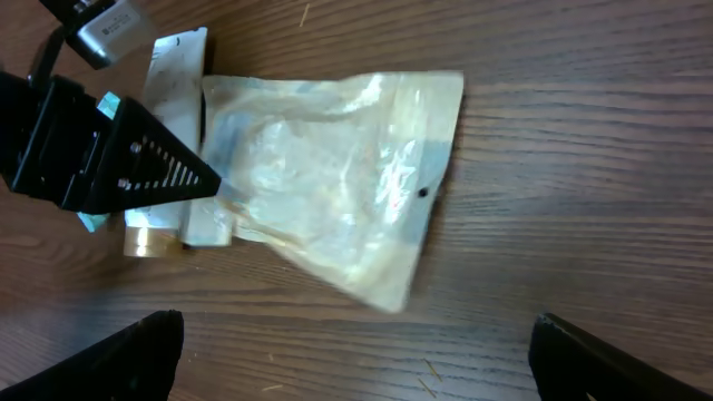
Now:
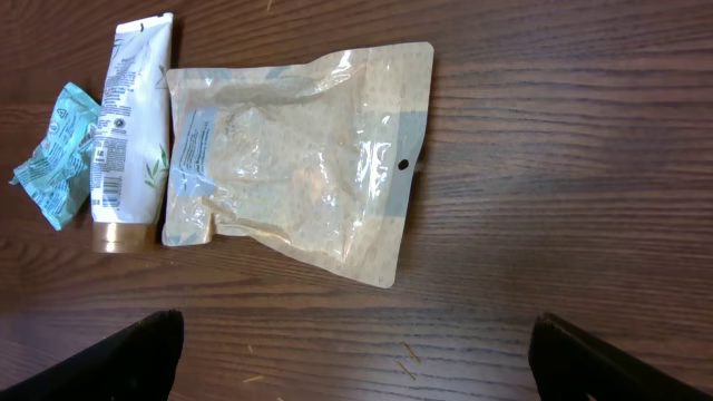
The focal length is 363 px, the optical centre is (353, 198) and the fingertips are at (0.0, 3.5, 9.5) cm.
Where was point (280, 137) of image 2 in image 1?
[305, 152]
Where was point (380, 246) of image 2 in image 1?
[393, 270]
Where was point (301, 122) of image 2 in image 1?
[327, 140]
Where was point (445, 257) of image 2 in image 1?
[469, 275]
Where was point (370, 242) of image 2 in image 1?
[383, 265]
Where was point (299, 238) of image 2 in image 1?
[314, 252]
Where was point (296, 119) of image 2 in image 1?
[323, 137]
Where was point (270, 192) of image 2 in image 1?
[290, 203]
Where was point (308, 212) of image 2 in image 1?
[325, 228]
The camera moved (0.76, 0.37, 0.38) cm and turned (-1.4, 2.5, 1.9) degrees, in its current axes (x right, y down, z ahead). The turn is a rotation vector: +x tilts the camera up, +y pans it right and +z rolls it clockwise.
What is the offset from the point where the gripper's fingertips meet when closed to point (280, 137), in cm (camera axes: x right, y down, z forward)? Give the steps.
Same point in image 1: (305, 152)
Lens distortion: small, but the point shifts too little to triangulate reliably
Estimated depth ≈ 27.7 cm
Right of the camera = (x - centre x) × depth / focal length = (280 - 353) × 27.7 / 363 = -5.6 cm
Down from the camera = (y - centre y) × depth / focal length = (137 - 198) × 27.7 / 363 = -4.7 cm
Offset = (right, down, depth) - fingertips = (-5.6, -4.7, 27.7) - (0.0, 3.5, 9.5) = (-5.6, -8.2, 18.2) cm
Would closing now pinch that exact spot? no
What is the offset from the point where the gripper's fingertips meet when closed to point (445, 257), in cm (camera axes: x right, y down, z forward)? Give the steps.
Same point in image 1: (469, 275)
Lens distortion: small
With the camera's turn undone = (469, 275) rotated by (1.4, -2.5, -1.9) degrees = (454, 261)
Shift in x = 454 - 445 = 9 px, too small to triangulate
Estimated depth ≈ 24.8 cm
Right of the camera = (x - centre x) × depth / focal length = (445 - 353) × 24.8 / 363 = 6.3 cm
Down from the camera = (y - centre y) × depth / focal length = (257 - 198) × 24.8 / 363 = 4.0 cm
Offset = (right, down, depth) - fingertips = (6.3, 4.0, 24.8) - (0.0, 3.5, 9.5) = (6.3, 0.5, 15.3) cm
Would closing now pinch that exact spot? no
